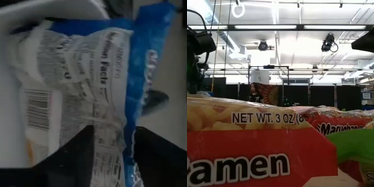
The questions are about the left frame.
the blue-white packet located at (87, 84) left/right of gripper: left
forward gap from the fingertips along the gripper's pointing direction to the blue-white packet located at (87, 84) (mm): 7
